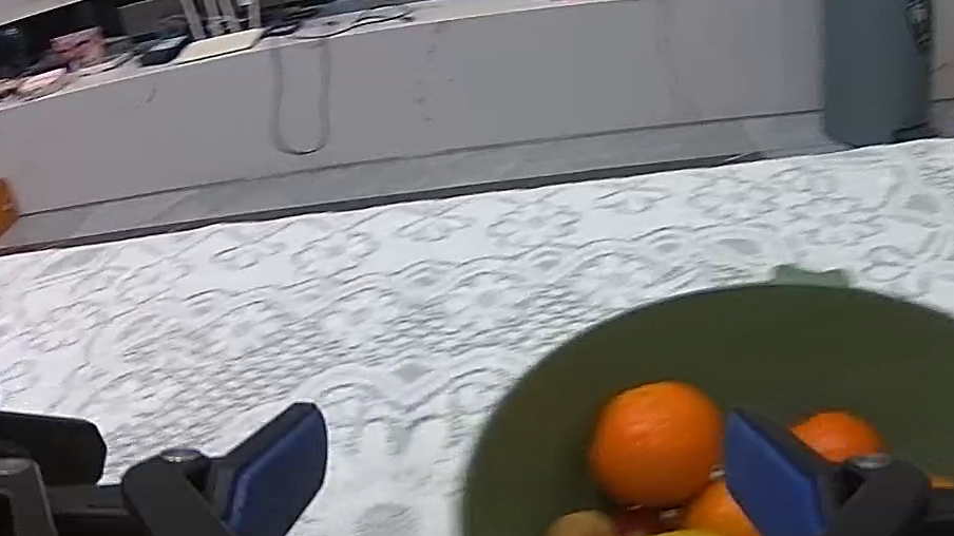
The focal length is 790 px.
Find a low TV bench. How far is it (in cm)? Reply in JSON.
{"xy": [433, 69], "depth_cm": 172.2}
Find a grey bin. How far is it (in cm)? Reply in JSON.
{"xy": [876, 40], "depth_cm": 147.0}
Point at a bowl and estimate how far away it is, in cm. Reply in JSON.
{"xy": [804, 306], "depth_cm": 29.0}
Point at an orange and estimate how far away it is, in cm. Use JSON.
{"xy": [655, 443], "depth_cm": 26.0}
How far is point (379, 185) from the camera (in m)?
1.717
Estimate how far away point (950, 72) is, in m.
1.725
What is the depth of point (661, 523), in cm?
26.7
